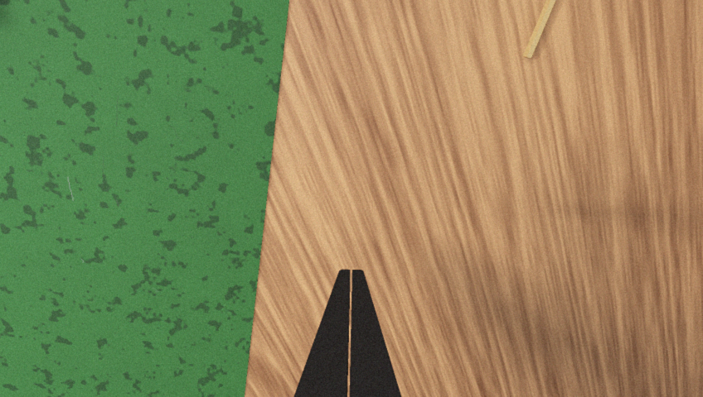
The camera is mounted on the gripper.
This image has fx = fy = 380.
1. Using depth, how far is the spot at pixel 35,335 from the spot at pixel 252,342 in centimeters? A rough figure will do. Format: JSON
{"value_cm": 15}
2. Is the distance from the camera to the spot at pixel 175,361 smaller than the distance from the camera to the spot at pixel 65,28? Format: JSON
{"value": false}
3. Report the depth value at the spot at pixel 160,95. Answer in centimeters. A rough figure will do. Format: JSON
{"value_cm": 21}
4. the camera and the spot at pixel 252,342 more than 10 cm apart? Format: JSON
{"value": true}
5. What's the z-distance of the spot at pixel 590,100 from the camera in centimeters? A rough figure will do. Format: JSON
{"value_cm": 22}
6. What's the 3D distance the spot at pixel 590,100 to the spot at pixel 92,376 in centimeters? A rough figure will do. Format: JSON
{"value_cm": 38}
